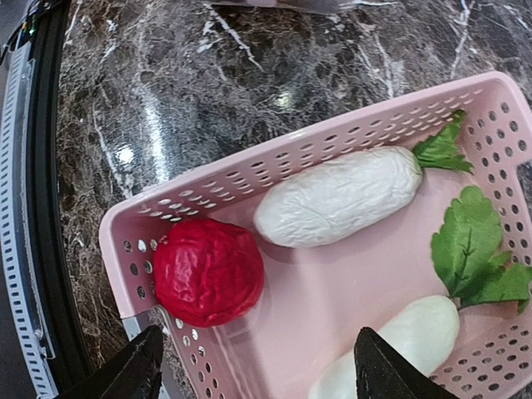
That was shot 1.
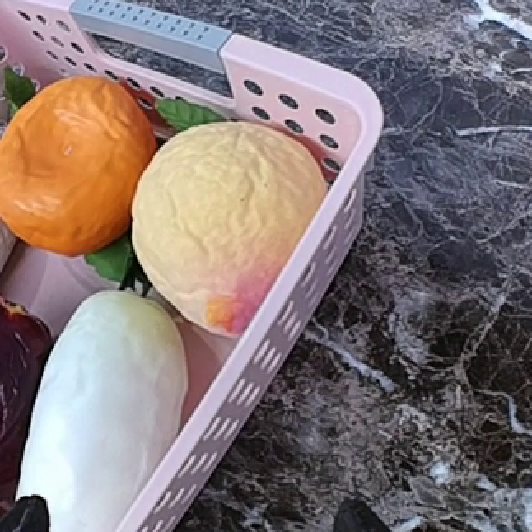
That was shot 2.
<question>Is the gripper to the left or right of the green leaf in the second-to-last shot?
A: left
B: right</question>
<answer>A</answer>
